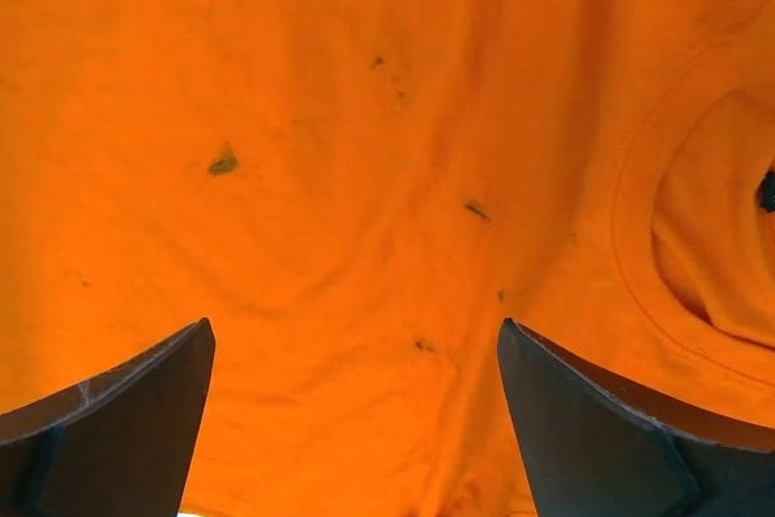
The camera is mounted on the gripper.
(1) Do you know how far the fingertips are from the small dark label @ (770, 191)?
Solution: Roughly 19.2 centimetres
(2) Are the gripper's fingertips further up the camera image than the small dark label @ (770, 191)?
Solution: No
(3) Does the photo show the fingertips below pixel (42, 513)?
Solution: No
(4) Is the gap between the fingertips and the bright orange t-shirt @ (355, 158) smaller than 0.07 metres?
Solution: No
